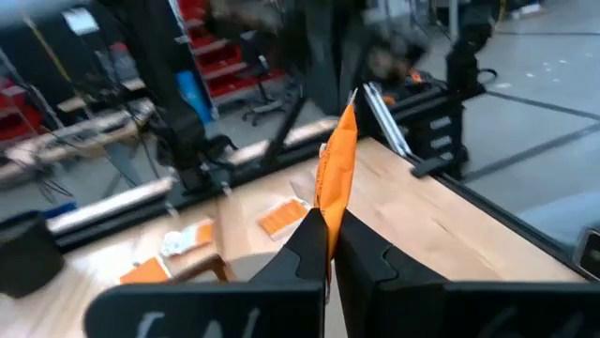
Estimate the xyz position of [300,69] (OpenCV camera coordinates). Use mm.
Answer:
(-1, -73, 219)

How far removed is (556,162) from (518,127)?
0.496 metres

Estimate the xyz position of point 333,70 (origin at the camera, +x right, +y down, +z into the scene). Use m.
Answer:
(0.020, -0.065, 0.194)

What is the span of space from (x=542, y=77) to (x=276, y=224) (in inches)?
128.20

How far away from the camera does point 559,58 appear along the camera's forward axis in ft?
9.613

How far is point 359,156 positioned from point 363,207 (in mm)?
159

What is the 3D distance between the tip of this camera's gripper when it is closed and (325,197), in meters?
0.017

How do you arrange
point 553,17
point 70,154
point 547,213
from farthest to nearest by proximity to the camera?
point 553,17
point 70,154
point 547,213

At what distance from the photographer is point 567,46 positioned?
3140 mm

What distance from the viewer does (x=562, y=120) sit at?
2.027 m

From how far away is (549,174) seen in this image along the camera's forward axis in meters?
1.619

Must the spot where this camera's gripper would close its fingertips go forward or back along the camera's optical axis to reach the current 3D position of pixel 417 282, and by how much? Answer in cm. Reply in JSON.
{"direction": "back", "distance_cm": 5.1}

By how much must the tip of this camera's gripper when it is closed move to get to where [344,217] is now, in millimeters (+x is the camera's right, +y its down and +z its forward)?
(3, -5, -14)

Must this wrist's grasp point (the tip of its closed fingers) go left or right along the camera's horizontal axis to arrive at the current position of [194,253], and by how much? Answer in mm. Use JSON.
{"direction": "left", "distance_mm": 171}

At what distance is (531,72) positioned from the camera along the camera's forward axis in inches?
111.28

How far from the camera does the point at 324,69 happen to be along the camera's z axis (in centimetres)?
19.7

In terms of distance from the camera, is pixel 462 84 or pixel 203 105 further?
pixel 203 105

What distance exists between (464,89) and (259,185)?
48.5 cm

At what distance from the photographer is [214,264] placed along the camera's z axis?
32.6 centimetres

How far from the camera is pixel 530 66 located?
2964mm

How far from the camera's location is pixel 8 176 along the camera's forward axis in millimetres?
1562

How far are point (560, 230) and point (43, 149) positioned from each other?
223.4cm

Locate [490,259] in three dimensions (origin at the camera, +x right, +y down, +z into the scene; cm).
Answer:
(19.5, 9.1, 31.2)

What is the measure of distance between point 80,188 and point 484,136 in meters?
3.525

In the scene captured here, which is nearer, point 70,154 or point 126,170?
point 70,154

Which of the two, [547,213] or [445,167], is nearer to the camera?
[445,167]

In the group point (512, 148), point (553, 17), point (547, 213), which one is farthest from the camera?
point (553, 17)
